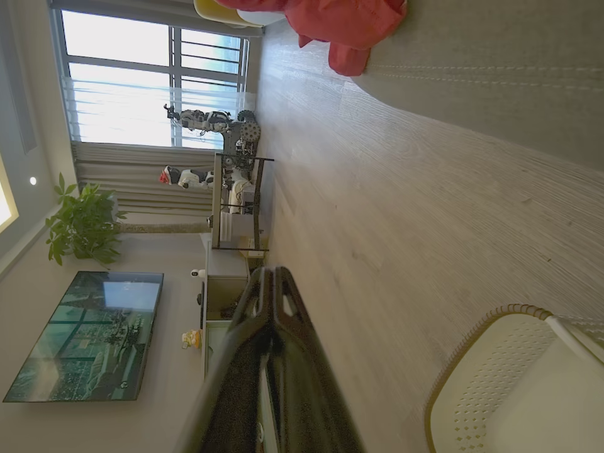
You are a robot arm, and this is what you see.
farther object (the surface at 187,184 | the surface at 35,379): surface at 187,184
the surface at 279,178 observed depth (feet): 7.4
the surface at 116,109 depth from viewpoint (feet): 11.0
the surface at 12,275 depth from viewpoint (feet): 8.7
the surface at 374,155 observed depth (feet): 3.2
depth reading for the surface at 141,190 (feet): 11.8
